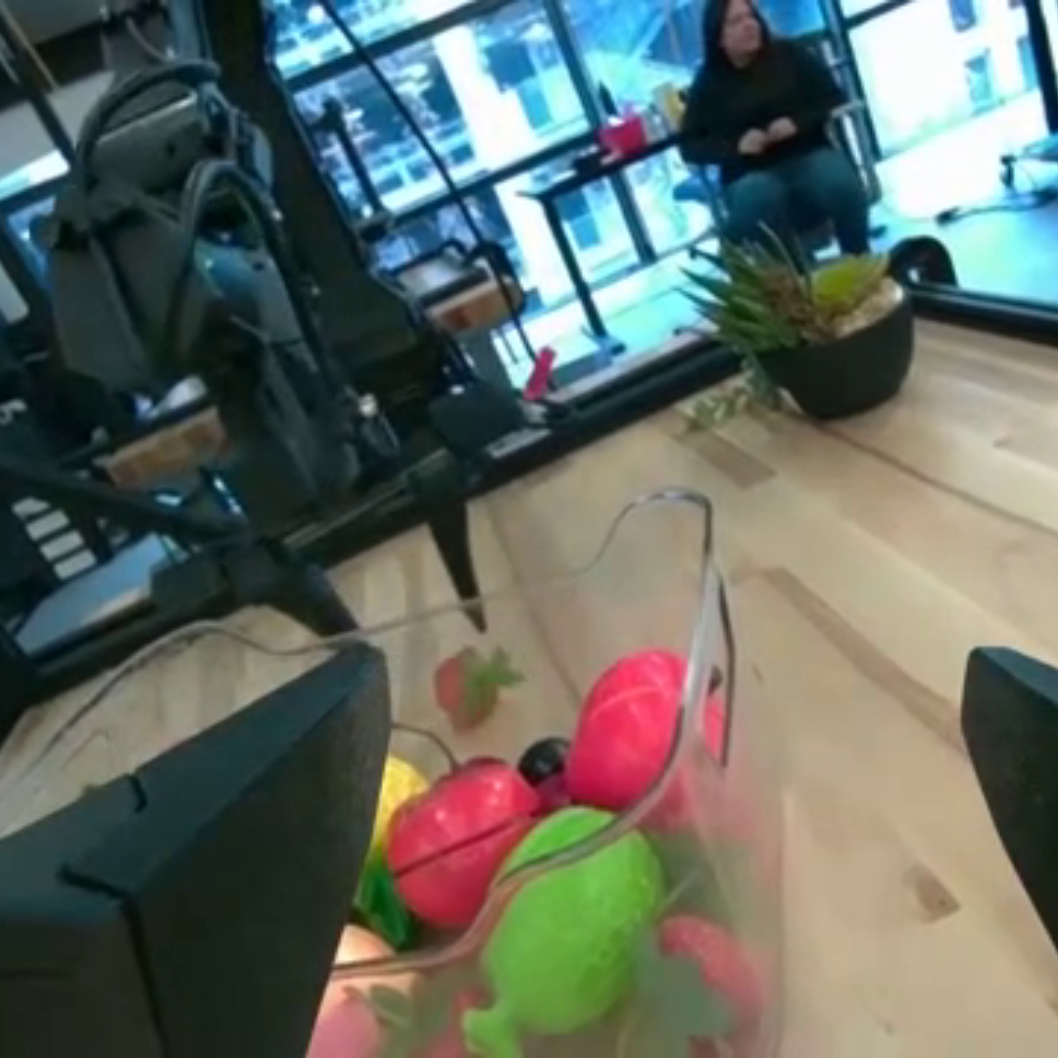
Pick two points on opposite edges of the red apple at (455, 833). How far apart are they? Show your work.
Actual span ≈ 5.2 cm
Opposite edges: (409, 907), (500, 763)
Apparent span = √((500 − 409)² + (907 − 763)²) = 170 px
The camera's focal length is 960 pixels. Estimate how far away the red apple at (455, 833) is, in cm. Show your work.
Depth = focal length × actual span ÷ apparent span = 960 × 5.2 ÷ 170 = 29.4 cm
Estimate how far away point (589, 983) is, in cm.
21.8
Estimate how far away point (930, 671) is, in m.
0.36
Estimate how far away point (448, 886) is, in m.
0.30
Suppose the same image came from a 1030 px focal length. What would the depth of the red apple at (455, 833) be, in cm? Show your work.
Depth = focal length × actual span ÷ apparent span = 1030 × 5.2 ÷ 170 = 31.5 cm
